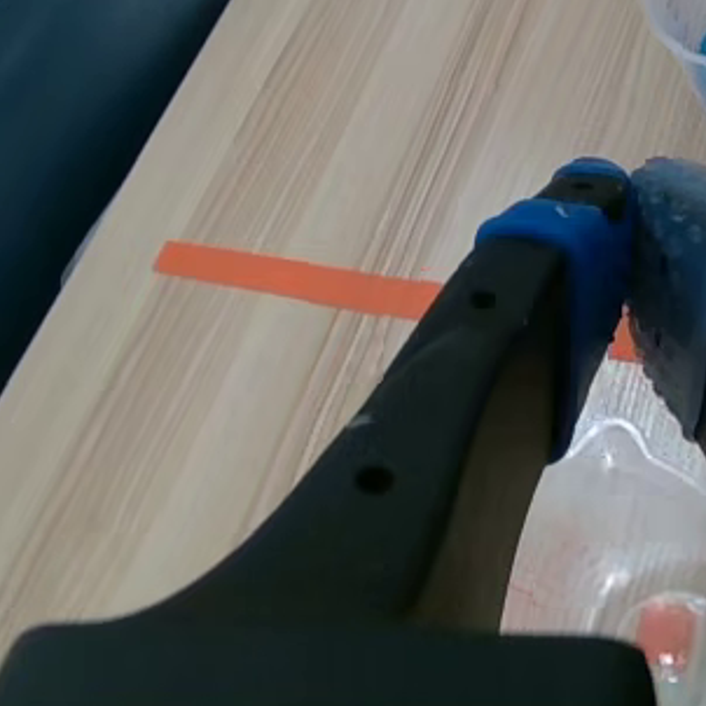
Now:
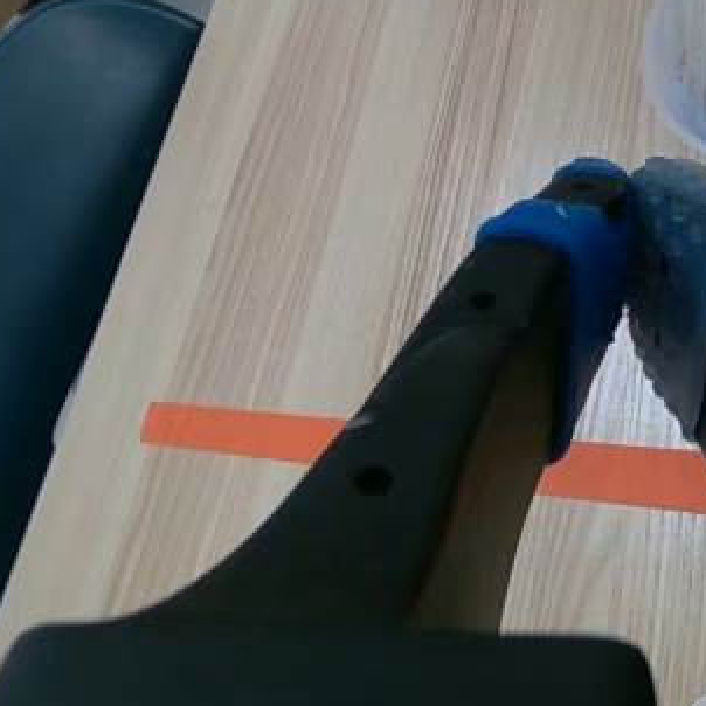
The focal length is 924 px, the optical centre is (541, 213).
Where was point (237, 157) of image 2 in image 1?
[278, 50]
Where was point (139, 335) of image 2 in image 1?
[165, 184]
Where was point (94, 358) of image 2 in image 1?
[121, 200]
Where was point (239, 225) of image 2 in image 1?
[271, 105]
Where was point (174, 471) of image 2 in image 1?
[179, 296]
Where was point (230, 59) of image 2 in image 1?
out of view
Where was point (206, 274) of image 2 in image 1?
[235, 141]
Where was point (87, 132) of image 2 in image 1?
[146, 10]
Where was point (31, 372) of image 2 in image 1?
[56, 212]
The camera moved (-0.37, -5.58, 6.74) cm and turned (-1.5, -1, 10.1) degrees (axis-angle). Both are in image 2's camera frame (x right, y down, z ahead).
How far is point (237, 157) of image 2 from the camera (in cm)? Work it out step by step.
Match in image 1: (278, 50)
Lens distortion: small
Without the rotation = (278, 50) rotated by (1.5, 1, -10.1) degrees = (268, 73)
Parallax in y = 73 − 157 = -84 px
Pixels from centre = 73 − 213 = -140 px
Depth = (focal length × move down − pixels from centre × move ahead) / parallax = (924 × (-5.58) − (-140) × 6.74) / (-84) = (-5155.92 − (-943.6)) / (-84) = -4212.32 / (-84) = 50.1 cm
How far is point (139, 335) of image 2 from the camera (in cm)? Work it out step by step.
Match in image 1: (165, 184)
Lens distortion: small
Without the rotation = (165, 184) rotated by (1.5, 1, -10.1) degrees = (182, 225)
Parallax in y = 225 − 335 = -110 px
Pixels from centre = 225 − 213 = 12 px
Depth = (focal length × move down − pixels from centre × move ahead) / parallax = (924 × (-5.58) − 12 × 6.74) / (-110) = (-5155.92 − 80.88) / (-110) = -5236.8 / (-110) = 47.6 cm
